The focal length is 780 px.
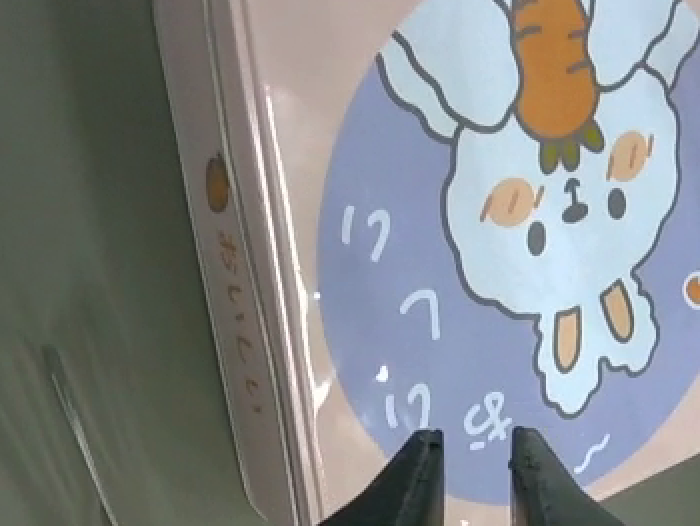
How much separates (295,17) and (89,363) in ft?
0.369

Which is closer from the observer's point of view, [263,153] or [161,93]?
[263,153]

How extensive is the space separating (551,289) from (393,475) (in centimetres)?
11.6

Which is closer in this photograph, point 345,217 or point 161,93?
point 345,217

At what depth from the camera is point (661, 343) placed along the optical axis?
0.242 m

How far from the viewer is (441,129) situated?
0.643 feet

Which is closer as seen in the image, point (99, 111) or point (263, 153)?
point (263, 153)

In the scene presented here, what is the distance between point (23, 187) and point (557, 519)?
170 millimetres

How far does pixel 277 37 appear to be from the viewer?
17.8 centimetres

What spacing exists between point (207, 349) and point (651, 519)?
0.238 meters

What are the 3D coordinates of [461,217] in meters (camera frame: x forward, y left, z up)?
(0.203, -0.029, 0.012)

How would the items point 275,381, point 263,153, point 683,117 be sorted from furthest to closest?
point 683,117 → point 275,381 → point 263,153

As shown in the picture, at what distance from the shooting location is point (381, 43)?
0.187 m

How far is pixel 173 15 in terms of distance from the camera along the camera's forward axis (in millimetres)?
202

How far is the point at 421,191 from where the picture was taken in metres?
0.197

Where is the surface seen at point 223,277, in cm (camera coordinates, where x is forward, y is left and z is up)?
(21.1, 3.2, -0.4)

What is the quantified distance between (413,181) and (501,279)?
0.124 feet

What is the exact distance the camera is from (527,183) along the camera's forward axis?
0.684 ft

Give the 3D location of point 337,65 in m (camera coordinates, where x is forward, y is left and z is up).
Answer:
(0.184, 0.002, 0.044)

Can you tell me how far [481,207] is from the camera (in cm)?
20.4

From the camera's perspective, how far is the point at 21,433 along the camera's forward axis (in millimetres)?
223

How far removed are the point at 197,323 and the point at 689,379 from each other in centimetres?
16.3

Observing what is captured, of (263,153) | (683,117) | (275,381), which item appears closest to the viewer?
(263,153)
